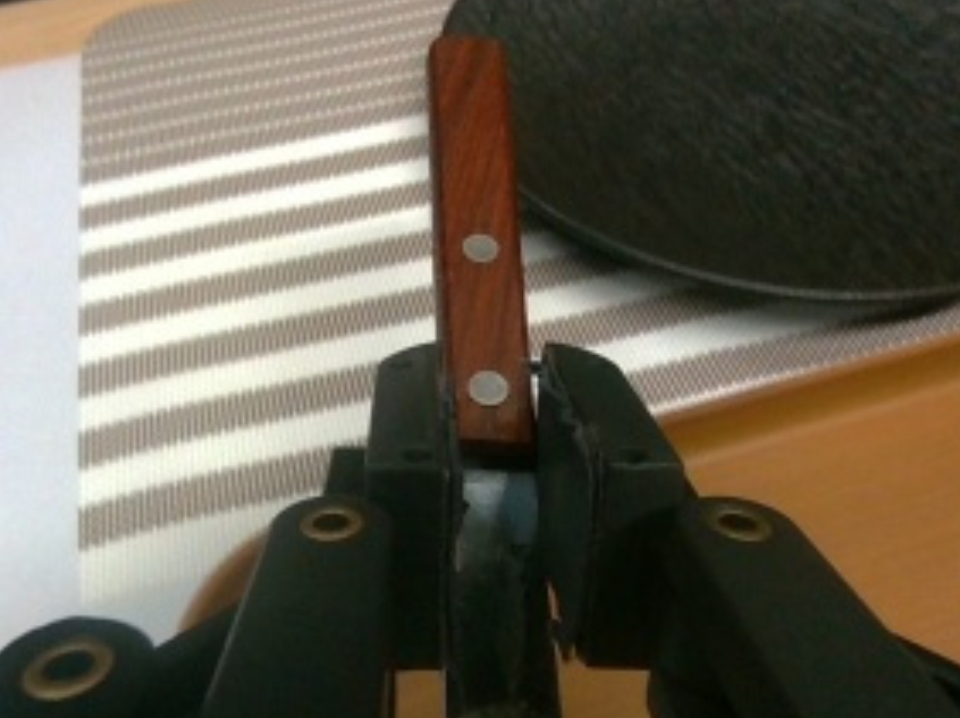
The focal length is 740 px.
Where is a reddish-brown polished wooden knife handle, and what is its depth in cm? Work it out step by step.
Position in the image: (474, 168)
Edges: (435, 252), (520, 245)
Size in the image = sqrt((520 - 435)^2 + (252 - 245)^2) = 85 px
Real size ≈ 1.3 cm
Depth = focal length * real size / size in the image = 740 * 1.3 / 85 = 11.3 cm
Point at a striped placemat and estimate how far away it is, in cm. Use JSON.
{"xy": [260, 216], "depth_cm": 23.7}
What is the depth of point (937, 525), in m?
0.163
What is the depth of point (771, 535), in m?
0.070
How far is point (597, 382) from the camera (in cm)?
9.0
